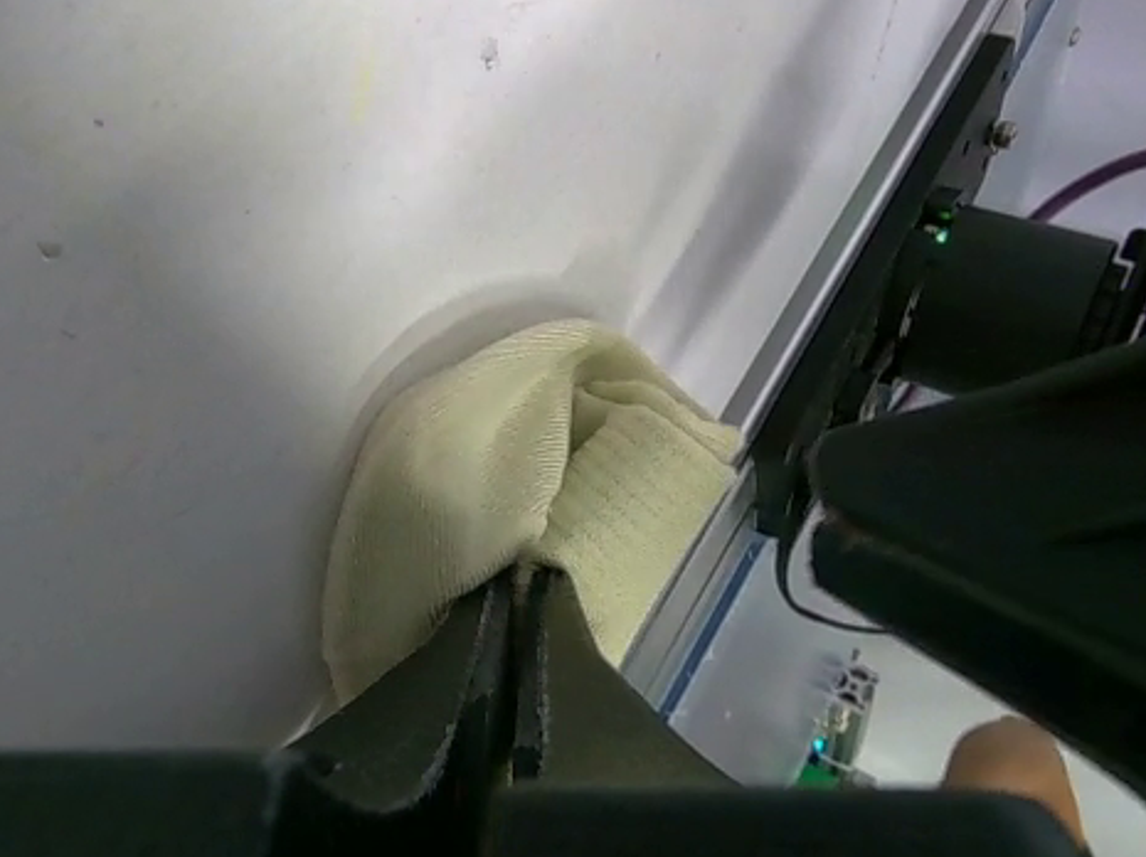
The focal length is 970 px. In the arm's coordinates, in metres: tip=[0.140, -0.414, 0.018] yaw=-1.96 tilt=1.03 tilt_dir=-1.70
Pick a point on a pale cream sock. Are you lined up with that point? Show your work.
Pale cream sock: at (548, 451)
Where the gripper would land if lowered vertically: (458, 555)
Offset right in the picture ≈ 0.007 m
Offset up in the picture ≈ 0.022 m
Picture right, in the arm's axes = (cos(yaw), sin(yaw)) = (cos(-1.96), sin(-1.96)) = (-0.379, -0.925)
Picture up, in the arm's axes = (-sin(yaw), cos(yaw)) = (0.925, -0.379)
Move = offset right × picture right + offset up × picture up = 0.007 × (-0.379, -0.925) + 0.022 × (0.925, -0.379) = (0.018, -0.015) m
Target = tip + move = (0.140, -0.414) + (0.018, -0.015) = (0.158, -0.429) m
Length of the move = √(0.018² + (-0.015)²) = 0.023 m
Lined up (within 0.02 m)? 0.023 ≥ 0.02, so no
